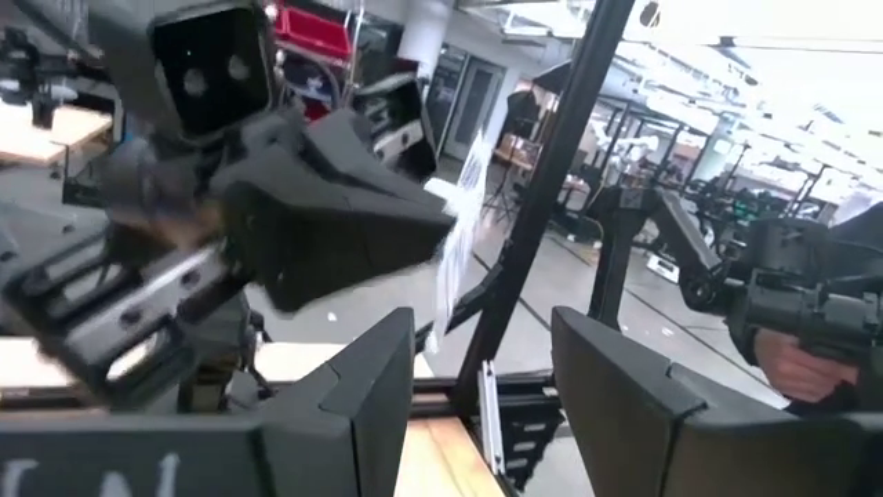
Determine the left-right offset of the raised packet at (460, 227) from the fingertips. Report lengths in mm. Answer: 6 millimeters left
How far forward along the tool axis does the raised packet at (460, 227) sit relative to the gripper's fingertips in mm? Answer: 35 millimeters
Which way, up or down in its own camera frame, should the end effector shift to point directly at the raised packet at (460, 227)? Answer: Up
